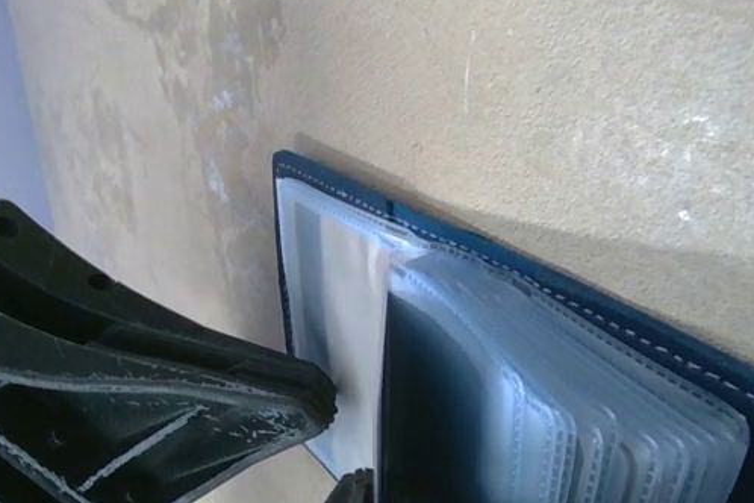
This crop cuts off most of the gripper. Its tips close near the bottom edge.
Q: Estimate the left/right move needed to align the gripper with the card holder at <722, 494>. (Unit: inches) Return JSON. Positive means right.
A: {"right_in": 1.9}
